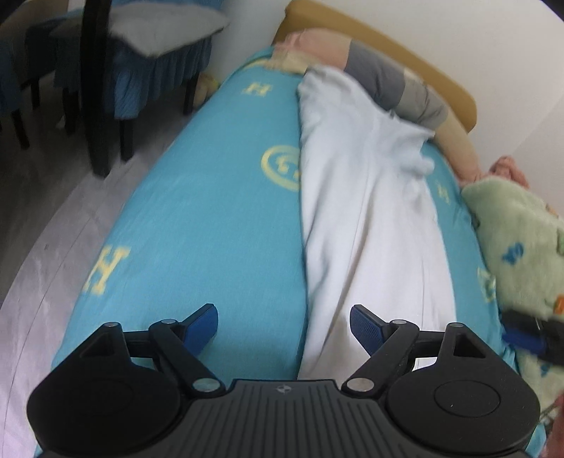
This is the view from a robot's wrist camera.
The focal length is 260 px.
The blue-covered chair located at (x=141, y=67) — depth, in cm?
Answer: Approx. 45.0 cm
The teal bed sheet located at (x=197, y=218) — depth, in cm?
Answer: Approx. 21.7 cm
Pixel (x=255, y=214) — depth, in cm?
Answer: Approx. 23.7 cm
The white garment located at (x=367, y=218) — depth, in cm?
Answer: Approx. 25.6 cm
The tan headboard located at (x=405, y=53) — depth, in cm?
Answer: Approx. 66.6 cm
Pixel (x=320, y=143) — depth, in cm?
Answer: Approx. 29.4 cm
